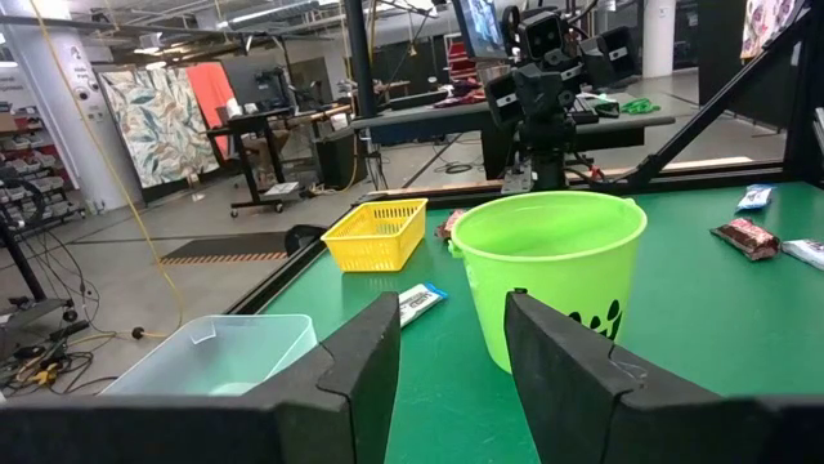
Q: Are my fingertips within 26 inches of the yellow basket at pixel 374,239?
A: Yep.
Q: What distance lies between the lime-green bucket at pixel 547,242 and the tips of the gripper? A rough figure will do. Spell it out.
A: Twelve inches.
